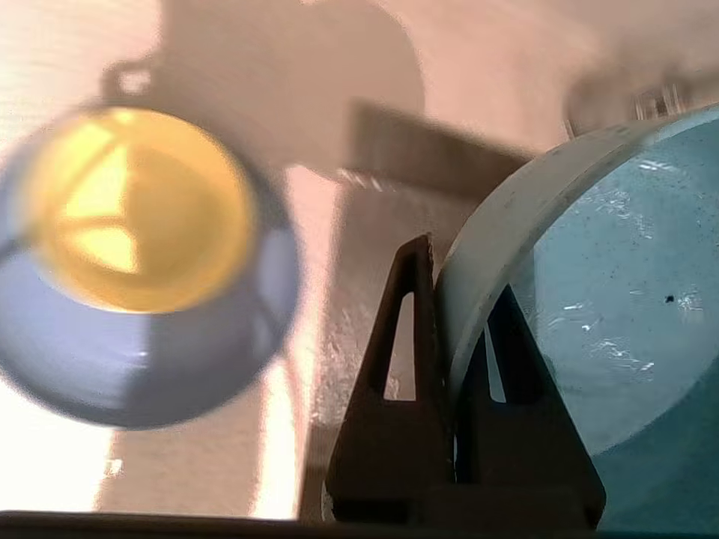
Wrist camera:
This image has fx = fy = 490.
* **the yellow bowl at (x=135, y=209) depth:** 13.2 in
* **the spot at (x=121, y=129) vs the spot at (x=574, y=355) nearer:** the spot at (x=574, y=355)
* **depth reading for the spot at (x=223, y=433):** 13.8 in
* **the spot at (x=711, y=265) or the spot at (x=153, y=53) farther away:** the spot at (x=153, y=53)
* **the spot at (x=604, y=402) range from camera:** 5.8 in
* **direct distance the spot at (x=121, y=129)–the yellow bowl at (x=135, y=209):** 2.2 in
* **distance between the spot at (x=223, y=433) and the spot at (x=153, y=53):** 10.8 in
